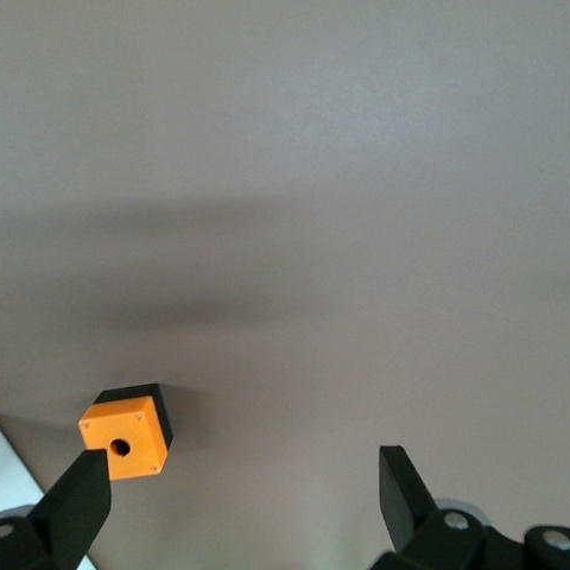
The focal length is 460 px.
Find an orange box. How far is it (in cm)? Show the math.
Location: (125, 424)
Opposite edges: (118, 388), (133, 476)
Apparent size = sqrt((133 - 118)**2 + (476 - 388)**2) = 89 px
Actual size ~ 9.8 cm
Distance from the camera = focal length * actual size / apparent size = 460 * 9.8 / 89 = 50.7 cm
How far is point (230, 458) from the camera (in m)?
0.563
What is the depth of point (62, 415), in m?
0.549
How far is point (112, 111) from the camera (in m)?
0.451
